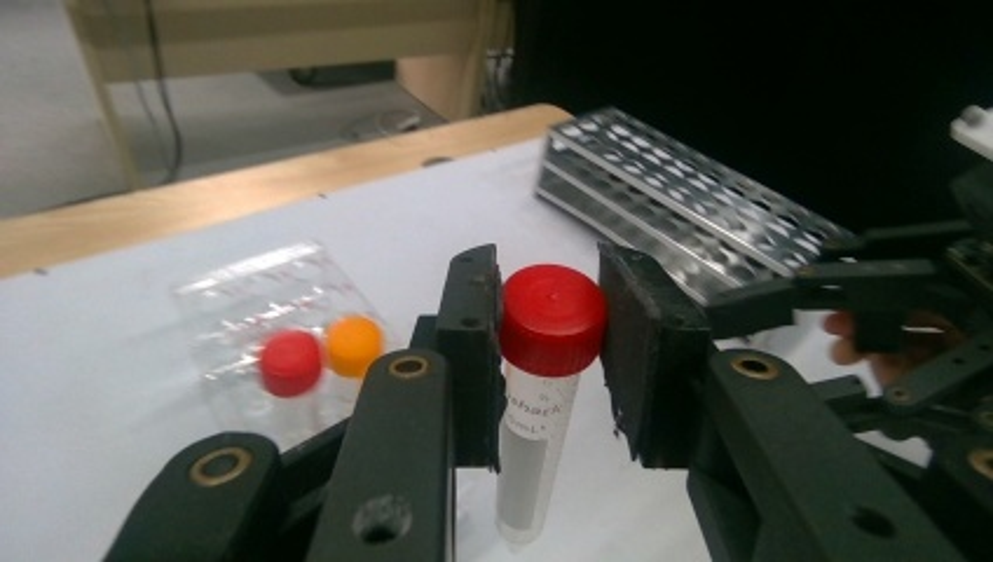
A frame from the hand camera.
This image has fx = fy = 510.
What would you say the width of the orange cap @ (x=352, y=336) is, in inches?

0.8 inches.

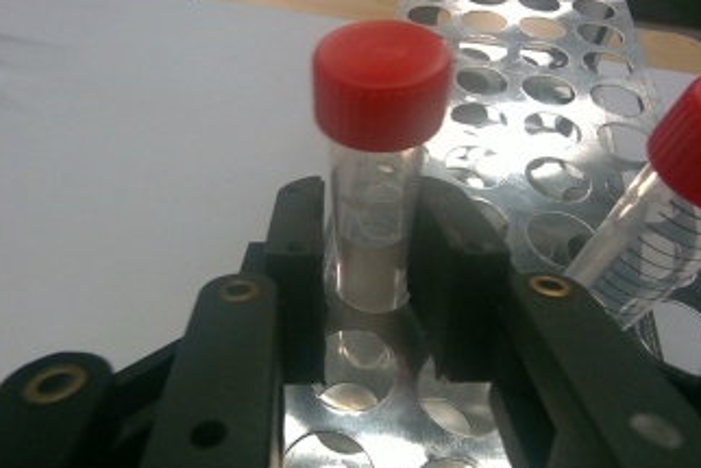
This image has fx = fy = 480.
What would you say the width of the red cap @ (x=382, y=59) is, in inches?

0.7 inches.

